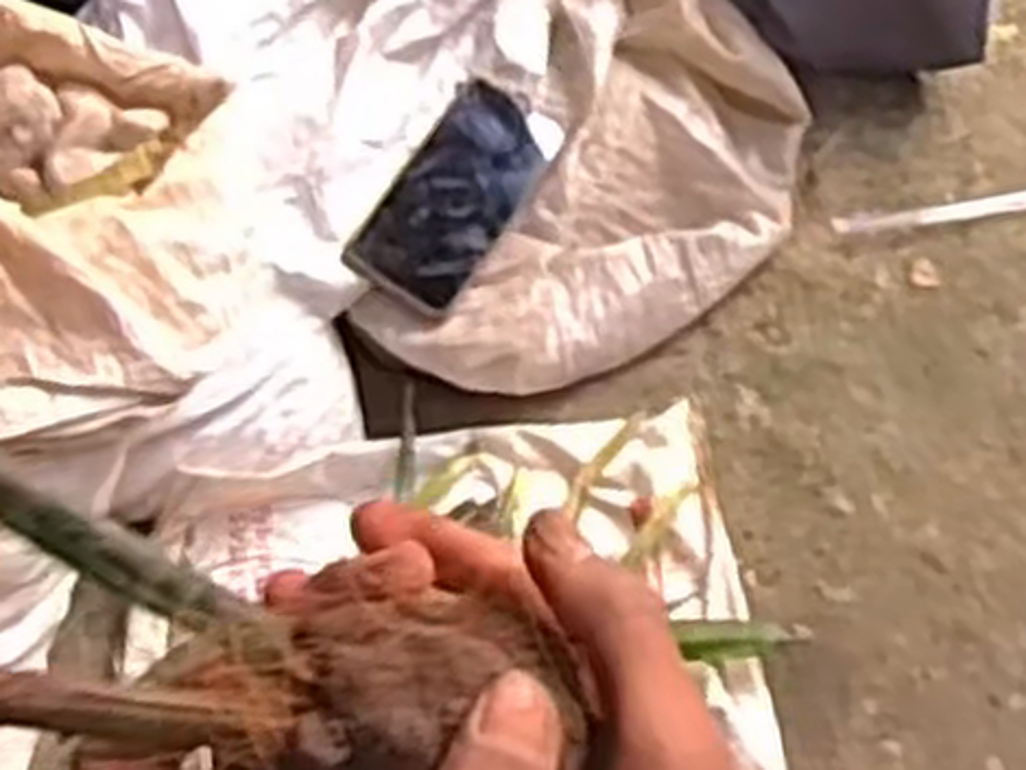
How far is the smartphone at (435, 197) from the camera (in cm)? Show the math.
Opposite edges: (521, 105), (385, 292)
True size across the line of sight: about 14.9 cm
Size in the image = sqrt((521 - 385)^2 + (292 - 105)^2) = 231 px
Focal length: about 1660 px
Distance from the camera = focal length * true size / size in the image = 1660 * 14.9 / 231 = 107.1 cm
